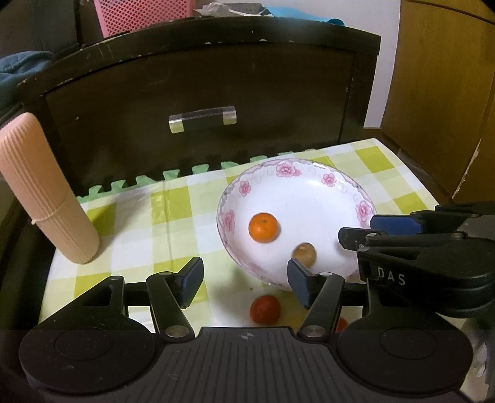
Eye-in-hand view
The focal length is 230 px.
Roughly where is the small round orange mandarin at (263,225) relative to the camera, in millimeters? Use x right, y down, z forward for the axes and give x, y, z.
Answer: (18, 17, 244)
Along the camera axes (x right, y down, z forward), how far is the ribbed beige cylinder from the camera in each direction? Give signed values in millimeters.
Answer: (-190, -3, 177)
